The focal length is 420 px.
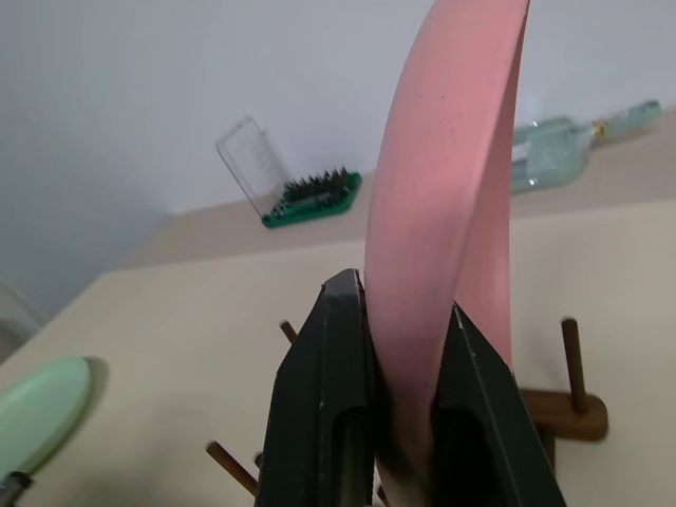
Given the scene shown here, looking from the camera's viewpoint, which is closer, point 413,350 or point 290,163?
point 413,350

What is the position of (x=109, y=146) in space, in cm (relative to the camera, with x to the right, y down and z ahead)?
(-47.3, -22.4, 88.1)

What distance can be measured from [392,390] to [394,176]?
3.2 cm

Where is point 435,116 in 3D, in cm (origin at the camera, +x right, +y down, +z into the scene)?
(1.5, -2.0, 6.2)

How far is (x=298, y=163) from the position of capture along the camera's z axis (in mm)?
765

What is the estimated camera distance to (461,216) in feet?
0.19

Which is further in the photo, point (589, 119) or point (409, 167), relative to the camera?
point (589, 119)

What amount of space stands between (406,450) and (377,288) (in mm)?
25

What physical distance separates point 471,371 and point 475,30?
0.05 metres

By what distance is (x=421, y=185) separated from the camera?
61 millimetres

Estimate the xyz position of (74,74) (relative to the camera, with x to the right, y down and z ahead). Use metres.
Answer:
(-0.496, -0.341, 0.796)

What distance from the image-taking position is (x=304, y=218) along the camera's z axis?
26.70 inches

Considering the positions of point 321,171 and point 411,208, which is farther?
point 321,171

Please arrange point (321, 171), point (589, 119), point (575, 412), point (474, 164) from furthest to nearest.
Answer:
point (321, 171) > point (589, 119) > point (575, 412) > point (474, 164)

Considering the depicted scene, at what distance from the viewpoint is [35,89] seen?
84.9 centimetres

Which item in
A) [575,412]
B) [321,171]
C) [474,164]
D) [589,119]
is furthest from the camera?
[321,171]

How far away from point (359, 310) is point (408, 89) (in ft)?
0.12

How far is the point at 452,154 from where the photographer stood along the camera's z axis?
0.195ft

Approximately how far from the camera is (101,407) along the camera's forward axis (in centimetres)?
48.5

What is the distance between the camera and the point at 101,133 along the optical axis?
865mm

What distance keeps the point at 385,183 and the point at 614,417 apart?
0.924 ft

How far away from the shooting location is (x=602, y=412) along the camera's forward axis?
0.25 meters
